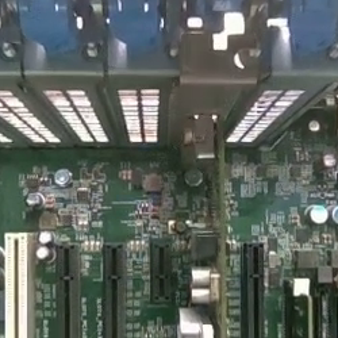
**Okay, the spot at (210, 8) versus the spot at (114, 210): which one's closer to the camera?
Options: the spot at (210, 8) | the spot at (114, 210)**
the spot at (210, 8)

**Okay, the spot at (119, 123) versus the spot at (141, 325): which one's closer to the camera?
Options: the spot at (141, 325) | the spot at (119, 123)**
the spot at (119, 123)

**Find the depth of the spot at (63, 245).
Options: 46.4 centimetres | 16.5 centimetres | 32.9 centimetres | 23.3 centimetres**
23.3 centimetres

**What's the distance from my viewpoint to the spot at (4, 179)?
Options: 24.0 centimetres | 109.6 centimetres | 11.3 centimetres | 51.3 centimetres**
24.0 centimetres

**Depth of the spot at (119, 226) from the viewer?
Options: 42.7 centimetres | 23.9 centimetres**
23.9 centimetres

